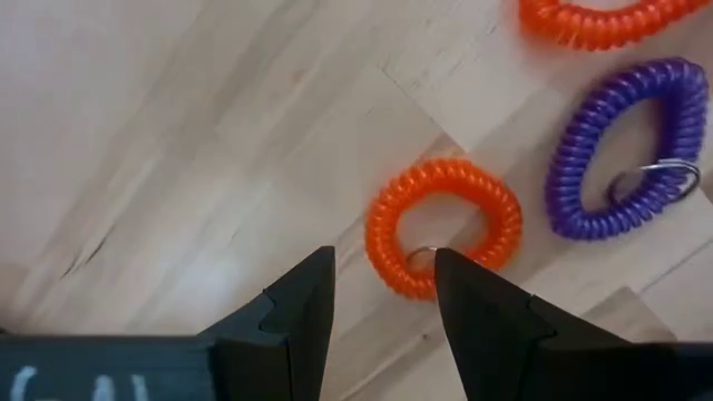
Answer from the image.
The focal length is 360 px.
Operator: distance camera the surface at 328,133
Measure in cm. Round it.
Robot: 12 cm
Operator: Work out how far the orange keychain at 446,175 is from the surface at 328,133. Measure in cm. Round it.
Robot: 4 cm
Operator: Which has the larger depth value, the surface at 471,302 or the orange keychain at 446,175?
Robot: the orange keychain at 446,175
